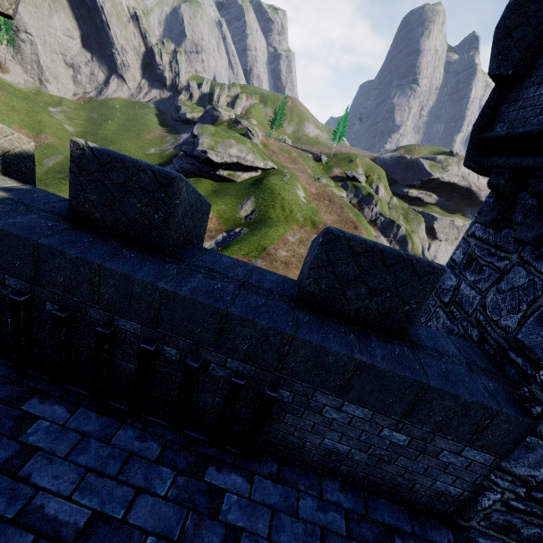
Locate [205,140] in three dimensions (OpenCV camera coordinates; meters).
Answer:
(-9.62, -19.08, 41.23)

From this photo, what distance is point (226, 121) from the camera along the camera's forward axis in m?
60.7

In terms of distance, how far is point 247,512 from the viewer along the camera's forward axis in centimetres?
290

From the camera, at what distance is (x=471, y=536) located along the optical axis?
11.3ft

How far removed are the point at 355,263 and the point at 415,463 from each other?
2.31m

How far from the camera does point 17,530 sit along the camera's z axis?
7.59 ft

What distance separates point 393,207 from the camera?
58345 mm

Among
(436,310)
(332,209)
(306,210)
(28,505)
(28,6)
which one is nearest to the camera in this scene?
(28,505)

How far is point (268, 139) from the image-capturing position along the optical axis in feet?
195

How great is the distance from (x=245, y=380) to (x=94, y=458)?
5.49ft

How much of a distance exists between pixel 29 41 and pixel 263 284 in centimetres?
9404

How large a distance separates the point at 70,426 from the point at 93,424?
215 millimetres

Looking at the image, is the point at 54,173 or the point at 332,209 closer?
the point at 332,209

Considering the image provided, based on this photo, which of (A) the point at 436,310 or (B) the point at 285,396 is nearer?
(B) the point at 285,396

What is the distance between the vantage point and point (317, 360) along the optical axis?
2.92 m

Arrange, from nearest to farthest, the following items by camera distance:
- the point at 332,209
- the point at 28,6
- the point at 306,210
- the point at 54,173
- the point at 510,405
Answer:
the point at 510,405, the point at 306,210, the point at 332,209, the point at 54,173, the point at 28,6

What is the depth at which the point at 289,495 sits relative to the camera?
315 centimetres

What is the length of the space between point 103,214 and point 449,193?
80238 mm

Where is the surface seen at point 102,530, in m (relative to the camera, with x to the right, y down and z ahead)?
(-1.43, 2.19, 2.47)

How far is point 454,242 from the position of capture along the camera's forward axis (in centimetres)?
6911

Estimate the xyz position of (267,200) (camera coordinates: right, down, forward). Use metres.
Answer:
(-0.47, -9.47, 37.86)

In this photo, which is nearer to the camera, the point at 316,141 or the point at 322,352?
the point at 322,352

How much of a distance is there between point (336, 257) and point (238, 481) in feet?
8.66
